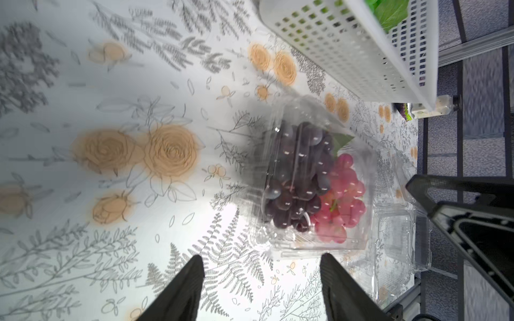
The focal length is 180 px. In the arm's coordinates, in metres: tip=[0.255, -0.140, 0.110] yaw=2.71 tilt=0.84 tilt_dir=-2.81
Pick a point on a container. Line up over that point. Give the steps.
Container: pixel (311, 169)
Spot straight below the gripper: (198, 224)
Gap right in the picture ~ 0.076 m
Gap up in the picture ~ 0.046 m
Picture right, in the arm's axes = (cos(yaw), sin(yaw)) = (cos(2.71), sin(2.71)) = (-0.908, 0.418)
Picture up, in the arm's axes = (-sin(yaw), cos(yaw)) = (-0.418, -0.908)
Move = gap right * picture right + gap up * picture up = 0.076 * (-0.908, 0.418) + 0.046 * (-0.418, -0.908) = (-0.088, -0.010) m
Target = tip + move = (0.255, -0.140) + (-0.088, -0.010) = (0.167, -0.150) m
Distance to move = sqrt((-0.088)**2 + (-0.010)**2) = 0.089 m
Lined up before moving (within 0.02 m)? 0.089 >= 0.02, so no
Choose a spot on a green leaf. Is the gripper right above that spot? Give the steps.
Green leaf: pixel (391, 14)
Spot straight below the gripper: (198, 224)
Gap right in the picture ~ 0.306 m
Gap up in the picture ~ 0.301 m
Picture right, in the arm's axes = (cos(yaw), sin(yaw)) = (cos(2.71), sin(2.71)) = (-0.908, 0.418)
Picture up, in the arm's axes = (-sin(yaw), cos(yaw)) = (-0.418, -0.908)
Move = gap right * picture right + gap up * picture up = 0.306 * (-0.908, 0.418) + 0.301 * (-0.418, -0.908) = (-0.404, -0.145) m
Target = tip + move = (0.255, -0.140) + (-0.404, -0.145) = (-0.149, -0.285) m
Distance to move = sqrt((-0.404)**2 + (-0.145)**2) = 0.429 m
Lined up (within 0.02 m)? 0.429 >= 0.02, so no
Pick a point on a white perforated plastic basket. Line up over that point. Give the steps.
White perforated plastic basket: pixel (384, 66)
Spot straight below the gripper: (198, 224)
Gap right in the picture ~ 0.187 m
Gap up in the picture ~ 0.162 m
Picture right, in the arm's axes = (cos(yaw), sin(yaw)) = (cos(2.71), sin(2.71)) = (-0.908, 0.418)
Picture up, in the arm's axes = (-sin(yaw), cos(yaw)) = (-0.418, -0.908)
Move = gap right * picture right + gap up * picture up = 0.187 * (-0.908, 0.418) + 0.162 * (-0.418, -0.908) = (-0.238, -0.069) m
Target = tip + move = (0.255, -0.140) + (-0.238, -0.069) = (0.017, -0.209) m
Distance to move = sqrt((-0.238)**2 + (-0.069)**2) = 0.248 m
Lined up before moving (within 0.02 m)? 0.248 >= 0.02, so no
